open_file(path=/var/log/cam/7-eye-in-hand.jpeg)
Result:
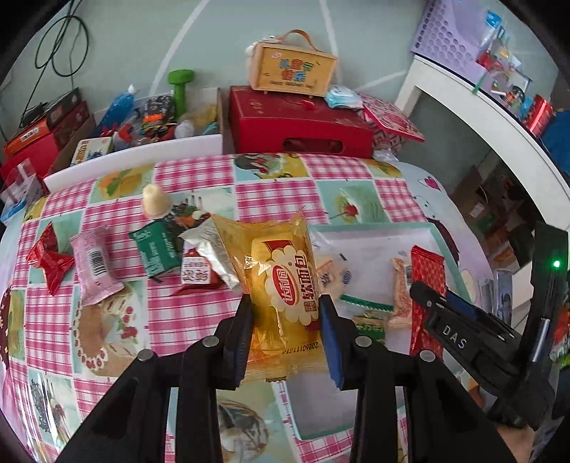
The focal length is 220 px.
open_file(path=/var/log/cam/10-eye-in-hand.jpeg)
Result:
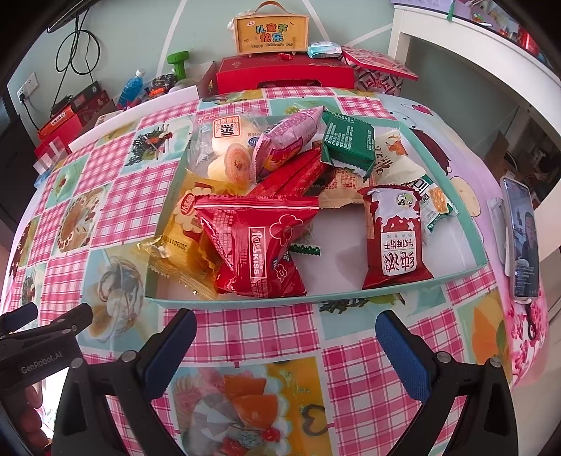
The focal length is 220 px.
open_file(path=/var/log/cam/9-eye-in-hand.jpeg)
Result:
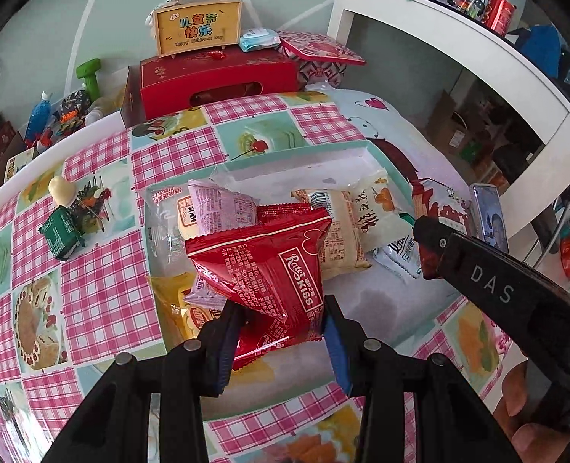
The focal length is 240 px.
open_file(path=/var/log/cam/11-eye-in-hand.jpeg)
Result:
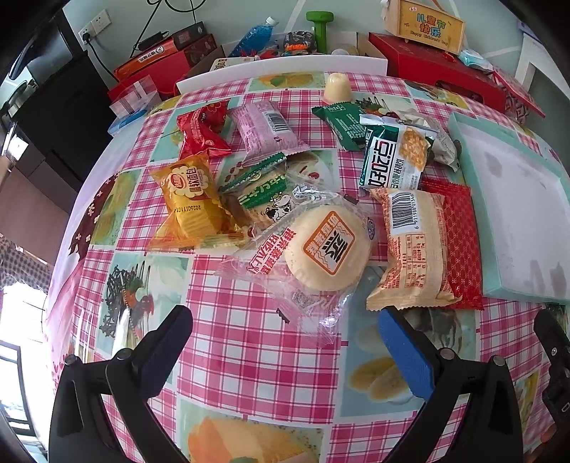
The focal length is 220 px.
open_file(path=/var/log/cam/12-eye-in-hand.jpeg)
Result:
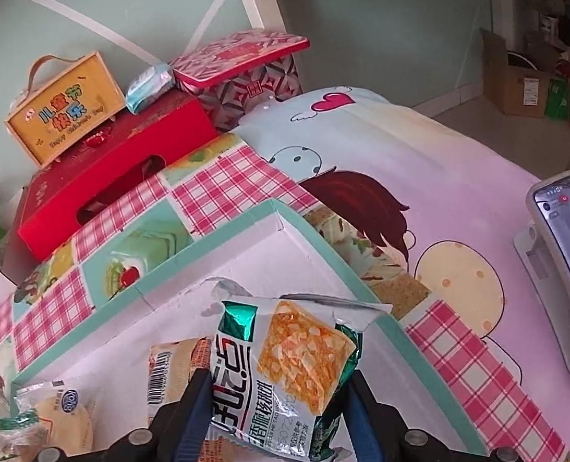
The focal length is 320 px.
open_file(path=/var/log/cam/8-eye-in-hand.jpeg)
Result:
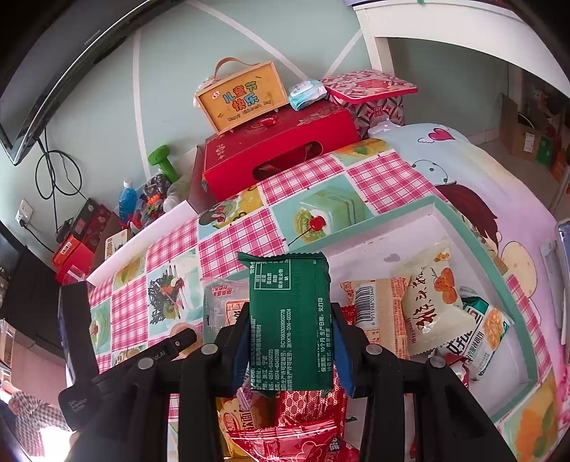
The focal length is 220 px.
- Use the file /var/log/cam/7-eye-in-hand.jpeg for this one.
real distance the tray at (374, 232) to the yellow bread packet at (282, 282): 23.8 cm
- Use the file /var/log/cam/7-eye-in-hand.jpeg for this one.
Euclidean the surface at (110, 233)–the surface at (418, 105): 106.1 cm
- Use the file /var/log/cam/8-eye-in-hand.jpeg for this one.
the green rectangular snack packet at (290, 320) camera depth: 10.0 cm
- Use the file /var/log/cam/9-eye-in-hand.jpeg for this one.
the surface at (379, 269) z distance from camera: 22.7 cm
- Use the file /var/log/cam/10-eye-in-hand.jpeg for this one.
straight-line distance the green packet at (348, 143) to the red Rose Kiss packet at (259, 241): 9.6 cm
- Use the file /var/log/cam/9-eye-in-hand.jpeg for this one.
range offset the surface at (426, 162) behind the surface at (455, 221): 20.7 cm
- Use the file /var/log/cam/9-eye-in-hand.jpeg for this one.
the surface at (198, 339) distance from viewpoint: 8.2 cm
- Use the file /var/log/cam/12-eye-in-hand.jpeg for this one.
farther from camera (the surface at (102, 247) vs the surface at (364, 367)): the surface at (102, 247)
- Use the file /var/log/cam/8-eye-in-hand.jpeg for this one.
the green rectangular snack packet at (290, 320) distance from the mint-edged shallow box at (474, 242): 19.5 cm
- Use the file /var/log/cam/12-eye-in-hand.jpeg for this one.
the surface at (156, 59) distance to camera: 57.2 cm
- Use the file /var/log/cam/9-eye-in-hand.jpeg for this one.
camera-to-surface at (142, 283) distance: 19.6 cm
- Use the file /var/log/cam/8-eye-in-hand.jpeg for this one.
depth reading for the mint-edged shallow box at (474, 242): 15.8 cm
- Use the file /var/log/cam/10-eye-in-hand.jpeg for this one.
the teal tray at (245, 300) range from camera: 12.8 cm
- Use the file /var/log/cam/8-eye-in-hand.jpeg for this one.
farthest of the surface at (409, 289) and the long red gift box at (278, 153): the long red gift box at (278, 153)
